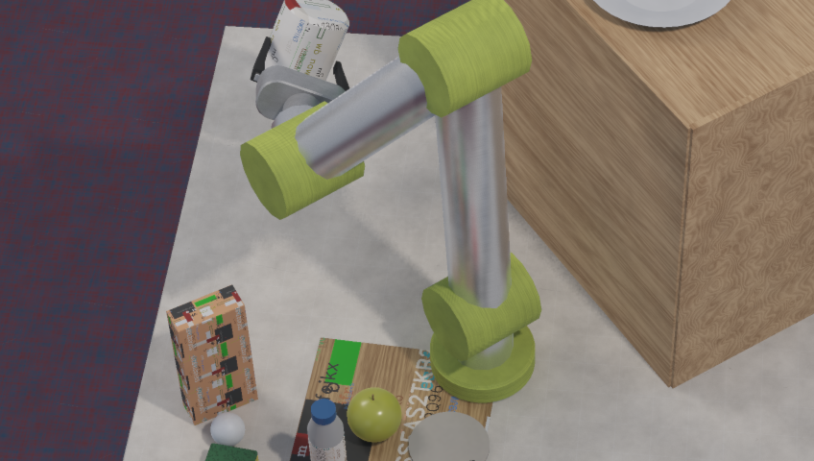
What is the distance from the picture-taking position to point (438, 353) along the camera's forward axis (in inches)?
119.81

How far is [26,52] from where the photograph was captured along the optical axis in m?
4.754

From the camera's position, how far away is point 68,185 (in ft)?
14.835

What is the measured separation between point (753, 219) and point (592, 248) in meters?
0.265

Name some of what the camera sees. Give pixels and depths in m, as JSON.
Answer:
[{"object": "jar", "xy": [307, 36], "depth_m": 3.067}, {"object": "ball", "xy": [227, 428], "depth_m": 2.976}]

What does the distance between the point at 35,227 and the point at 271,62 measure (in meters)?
1.466

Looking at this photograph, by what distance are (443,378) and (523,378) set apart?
0.100m

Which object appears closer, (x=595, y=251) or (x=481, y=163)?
(x=481, y=163)

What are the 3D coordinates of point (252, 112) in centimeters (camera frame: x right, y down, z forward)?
(-21.6, -16.5, 337.4)

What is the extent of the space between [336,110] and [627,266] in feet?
1.515

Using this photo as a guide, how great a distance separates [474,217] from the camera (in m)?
2.812

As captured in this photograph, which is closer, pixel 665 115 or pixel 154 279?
pixel 665 115

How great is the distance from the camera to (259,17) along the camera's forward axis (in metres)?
4.792

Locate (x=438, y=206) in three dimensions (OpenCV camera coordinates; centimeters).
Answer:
(4.2, -3.3, 325.0)

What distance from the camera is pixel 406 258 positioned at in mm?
3192

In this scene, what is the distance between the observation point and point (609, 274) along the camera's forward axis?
305.2 centimetres

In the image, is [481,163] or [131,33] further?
[131,33]

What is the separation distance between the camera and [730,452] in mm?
2972
